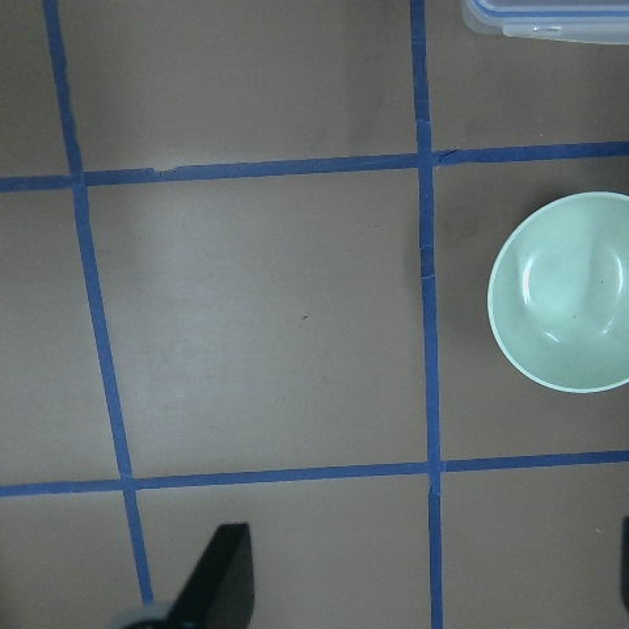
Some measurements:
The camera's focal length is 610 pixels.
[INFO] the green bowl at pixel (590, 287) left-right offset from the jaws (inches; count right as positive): 5.4
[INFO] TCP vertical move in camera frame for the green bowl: up
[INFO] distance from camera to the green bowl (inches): 17.7
